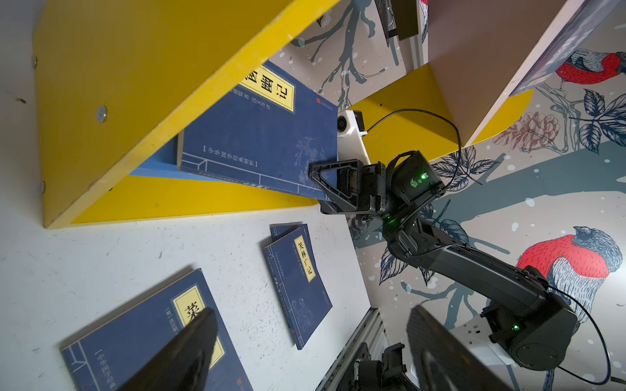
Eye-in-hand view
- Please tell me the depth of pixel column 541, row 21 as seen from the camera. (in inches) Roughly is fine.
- 6 in
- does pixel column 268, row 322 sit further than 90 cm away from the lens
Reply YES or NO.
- NO
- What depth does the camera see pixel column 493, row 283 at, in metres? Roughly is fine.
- 0.34 m
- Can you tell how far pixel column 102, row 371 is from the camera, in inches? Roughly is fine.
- 8 in
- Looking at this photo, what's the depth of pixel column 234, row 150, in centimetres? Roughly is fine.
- 19 cm
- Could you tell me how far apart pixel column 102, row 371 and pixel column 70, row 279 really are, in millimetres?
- 84 mm
